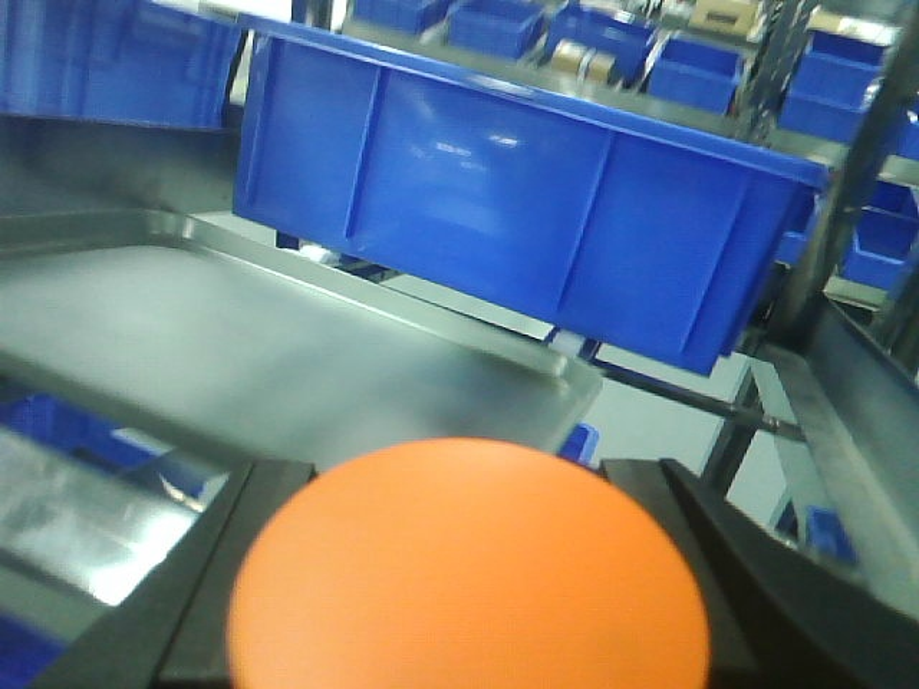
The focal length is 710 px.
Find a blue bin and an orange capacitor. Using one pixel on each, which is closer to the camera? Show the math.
Blue bin: pixel (623, 228), depth ≈ 53.7 cm
Orange capacitor: pixel (451, 563), depth ≈ 7.5 cm
Compare the depths: 7.5 < 53.7
Answer: orange capacitor
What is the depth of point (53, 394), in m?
0.29
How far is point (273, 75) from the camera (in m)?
0.59
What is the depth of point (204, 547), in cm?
9.3
